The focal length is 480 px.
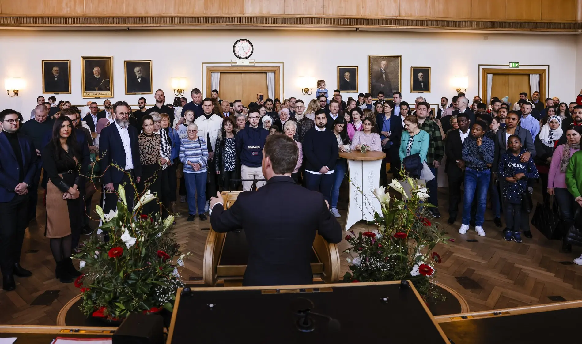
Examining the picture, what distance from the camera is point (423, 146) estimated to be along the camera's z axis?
22.0ft

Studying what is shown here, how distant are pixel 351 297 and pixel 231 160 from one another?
5.52m

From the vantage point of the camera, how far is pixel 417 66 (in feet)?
43.8

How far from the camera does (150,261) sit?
104 inches

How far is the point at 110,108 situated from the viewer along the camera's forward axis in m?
10.2

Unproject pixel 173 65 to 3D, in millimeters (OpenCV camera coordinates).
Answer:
(-3149, -2858, 12750)

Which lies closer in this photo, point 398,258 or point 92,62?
point 398,258

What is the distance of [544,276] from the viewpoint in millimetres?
4793

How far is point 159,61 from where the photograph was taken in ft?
41.7

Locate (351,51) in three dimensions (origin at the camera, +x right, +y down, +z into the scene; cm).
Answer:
(168, -331, 1314)

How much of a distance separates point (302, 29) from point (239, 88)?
2.33 meters

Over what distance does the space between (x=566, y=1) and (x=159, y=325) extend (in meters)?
15.1

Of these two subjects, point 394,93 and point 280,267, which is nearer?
point 280,267

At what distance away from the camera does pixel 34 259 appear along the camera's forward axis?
5.26 meters

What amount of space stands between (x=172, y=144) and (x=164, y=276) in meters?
4.89

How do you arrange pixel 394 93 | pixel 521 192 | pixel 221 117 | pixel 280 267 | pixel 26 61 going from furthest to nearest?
pixel 26 61 → pixel 394 93 → pixel 221 117 → pixel 521 192 → pixel 280 267

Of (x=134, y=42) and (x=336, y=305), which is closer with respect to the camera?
(x=336, y=305)

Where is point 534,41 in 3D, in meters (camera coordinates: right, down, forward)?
(7.03, -3.77, 13.78)

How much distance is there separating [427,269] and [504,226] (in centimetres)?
449

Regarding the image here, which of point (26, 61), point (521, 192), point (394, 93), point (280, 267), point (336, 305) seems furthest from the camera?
point (26, 61)

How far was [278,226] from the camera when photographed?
2461 mm

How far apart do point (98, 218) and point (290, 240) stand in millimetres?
5311

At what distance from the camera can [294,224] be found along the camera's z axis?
97.3 inches
